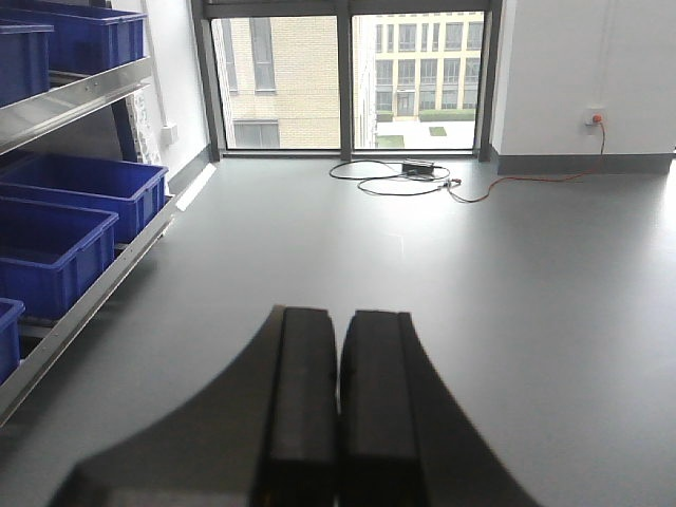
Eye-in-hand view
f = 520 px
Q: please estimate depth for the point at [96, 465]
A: 6.9 centimeters
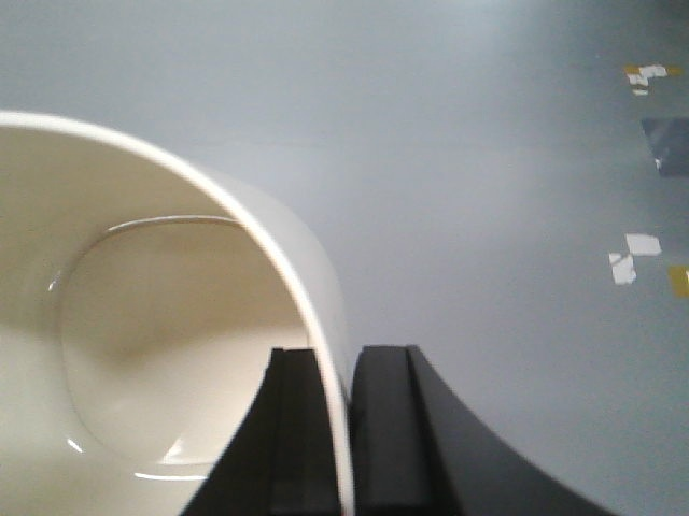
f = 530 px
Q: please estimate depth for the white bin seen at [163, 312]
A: 17.3 centimeters
